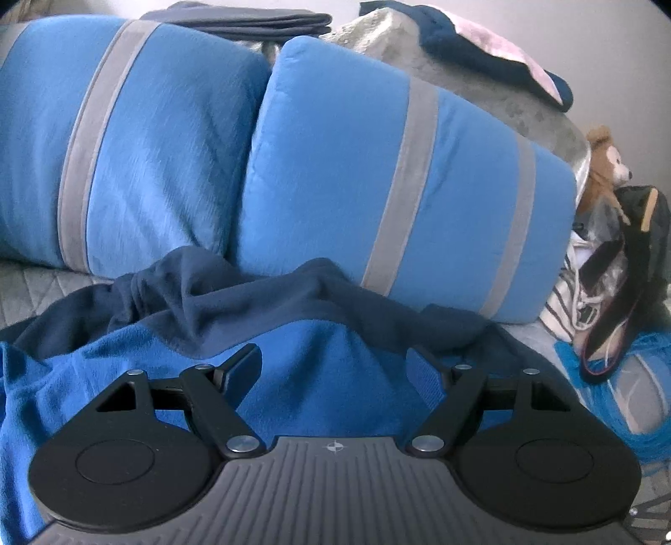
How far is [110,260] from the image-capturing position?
0.979ft

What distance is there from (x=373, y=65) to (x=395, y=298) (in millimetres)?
321

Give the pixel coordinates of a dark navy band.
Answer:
[201,293]

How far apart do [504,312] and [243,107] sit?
51.7 centimetres

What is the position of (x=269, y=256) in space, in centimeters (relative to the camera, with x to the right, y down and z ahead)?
(-8.2, -3.2, 37.5)

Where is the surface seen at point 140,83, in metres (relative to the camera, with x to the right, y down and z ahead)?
(-0.216, -0.220, 0.241)

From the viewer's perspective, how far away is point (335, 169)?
1.137 feet

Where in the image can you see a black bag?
[637, 262]

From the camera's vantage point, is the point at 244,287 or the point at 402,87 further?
the point at 402,87

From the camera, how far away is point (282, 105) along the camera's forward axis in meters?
0.317

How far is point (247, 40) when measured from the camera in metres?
0.342

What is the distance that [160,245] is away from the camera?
0.309 m

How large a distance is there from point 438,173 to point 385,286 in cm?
16.6

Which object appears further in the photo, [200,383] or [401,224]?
[401,224]

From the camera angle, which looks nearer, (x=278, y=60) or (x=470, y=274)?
(x=278, y=60)

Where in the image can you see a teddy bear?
[604,163]

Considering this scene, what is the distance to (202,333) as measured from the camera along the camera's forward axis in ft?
0.800

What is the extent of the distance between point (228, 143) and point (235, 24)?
0.222 metres

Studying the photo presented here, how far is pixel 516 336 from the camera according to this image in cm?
49.7

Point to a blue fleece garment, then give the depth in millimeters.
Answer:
(319, 369), 228 millimeters

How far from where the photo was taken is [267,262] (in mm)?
378
